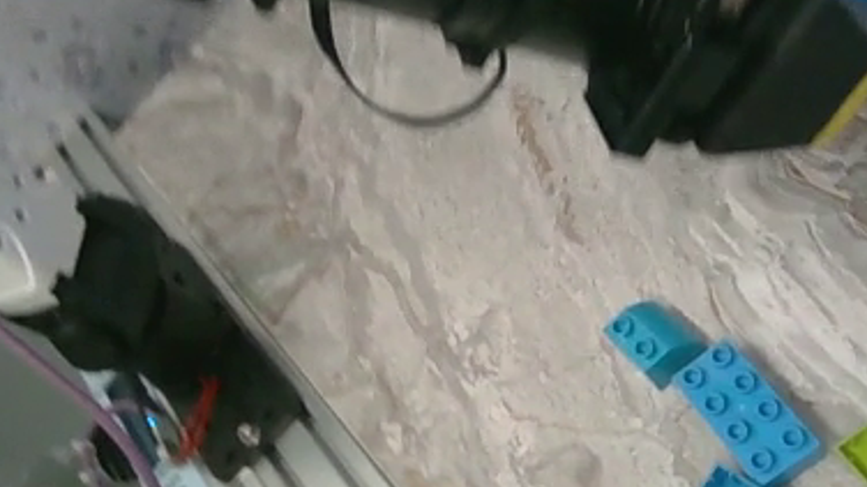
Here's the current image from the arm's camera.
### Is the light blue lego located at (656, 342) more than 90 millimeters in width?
no

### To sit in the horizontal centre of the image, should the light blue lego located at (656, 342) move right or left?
left

